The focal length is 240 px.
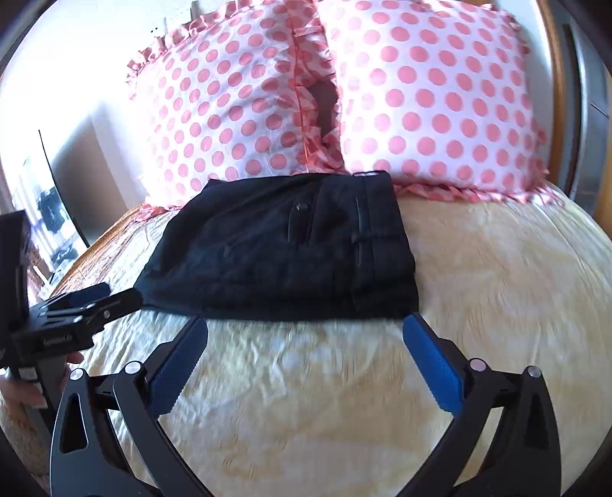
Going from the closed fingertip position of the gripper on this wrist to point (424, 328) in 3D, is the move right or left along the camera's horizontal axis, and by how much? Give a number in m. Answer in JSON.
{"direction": "right", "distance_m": 0.050}

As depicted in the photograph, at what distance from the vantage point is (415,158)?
30.2cm

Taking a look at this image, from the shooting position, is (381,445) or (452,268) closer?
(381,445)

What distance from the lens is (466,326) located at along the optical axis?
153 mm

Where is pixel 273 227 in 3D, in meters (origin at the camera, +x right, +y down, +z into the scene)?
(-0.036, -0.024, 0.254)

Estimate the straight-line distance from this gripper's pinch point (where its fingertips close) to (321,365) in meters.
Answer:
0.060

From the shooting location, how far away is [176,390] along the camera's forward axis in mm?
68

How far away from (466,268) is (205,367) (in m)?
0.263

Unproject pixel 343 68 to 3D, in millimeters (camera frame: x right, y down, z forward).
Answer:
(60, -291, 296)

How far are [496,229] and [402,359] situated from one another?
0.734 feet

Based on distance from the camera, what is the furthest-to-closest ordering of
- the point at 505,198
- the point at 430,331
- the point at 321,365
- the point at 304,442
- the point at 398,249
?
the point at 505,198 > the point at 398,249 > the point at 321,365 > the point at 304,442 > the point at 430,331

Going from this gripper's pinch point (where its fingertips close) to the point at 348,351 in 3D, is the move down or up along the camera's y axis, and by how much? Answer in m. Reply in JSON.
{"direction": "down", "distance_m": 0.041}

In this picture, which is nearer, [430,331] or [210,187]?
[430,331]

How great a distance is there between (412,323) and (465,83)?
1.129ft

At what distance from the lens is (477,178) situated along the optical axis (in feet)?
0.925

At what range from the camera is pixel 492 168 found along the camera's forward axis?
26.2 centimetres

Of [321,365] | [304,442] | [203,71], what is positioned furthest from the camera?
[203,71]

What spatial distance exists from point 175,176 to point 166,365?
45.1cm

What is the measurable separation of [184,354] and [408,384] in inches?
5.57

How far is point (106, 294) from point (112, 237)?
0.393 metres

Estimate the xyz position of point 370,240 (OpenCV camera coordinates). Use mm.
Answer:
(60, -8, 213)

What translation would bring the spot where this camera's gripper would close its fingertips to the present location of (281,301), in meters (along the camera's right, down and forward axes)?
(-0.021, 0.006, 0.056)

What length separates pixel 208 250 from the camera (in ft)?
0.855

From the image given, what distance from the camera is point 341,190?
0.284m

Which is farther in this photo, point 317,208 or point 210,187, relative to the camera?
point 210,187

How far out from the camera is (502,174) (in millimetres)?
261

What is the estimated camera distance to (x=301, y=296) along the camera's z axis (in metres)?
0.181
